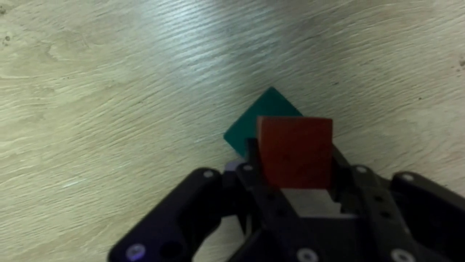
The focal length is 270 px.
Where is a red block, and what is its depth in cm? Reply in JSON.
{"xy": [296, 151], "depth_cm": 14.6}
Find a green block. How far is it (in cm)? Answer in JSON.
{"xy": [267, 107], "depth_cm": 18.7}
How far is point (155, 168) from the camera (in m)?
0.23
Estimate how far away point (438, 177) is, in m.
0.23
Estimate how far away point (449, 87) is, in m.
0.23
